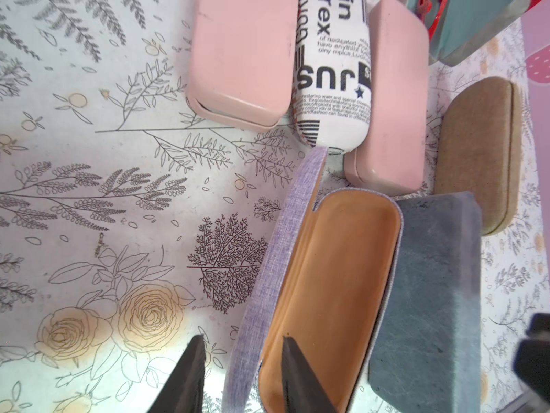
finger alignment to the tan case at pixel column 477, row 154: 22.7cm right / 3.3cm up
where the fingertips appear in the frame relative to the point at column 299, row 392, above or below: above
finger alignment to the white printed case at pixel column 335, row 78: 6.2cm right / 9.4cm up
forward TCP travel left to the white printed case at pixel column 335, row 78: 12.9cm
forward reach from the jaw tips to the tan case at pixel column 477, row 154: 16.8cm
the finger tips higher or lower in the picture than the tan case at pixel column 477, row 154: lower
